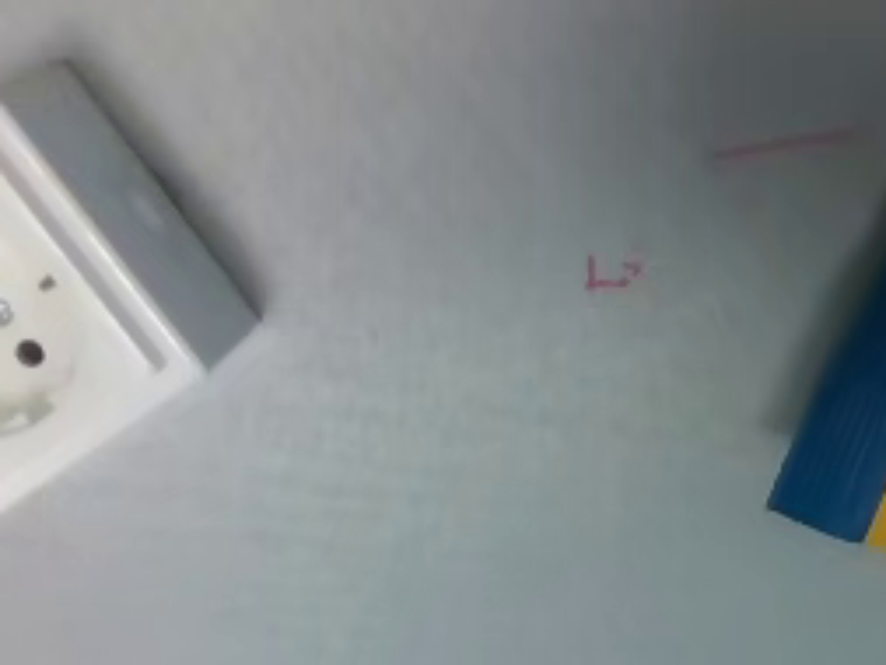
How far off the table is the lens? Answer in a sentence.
The camera is 0.442 m above the table.
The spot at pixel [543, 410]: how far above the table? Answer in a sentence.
Relative to the table, the height of the spot at pixel [543, 410] is 0.000 m.
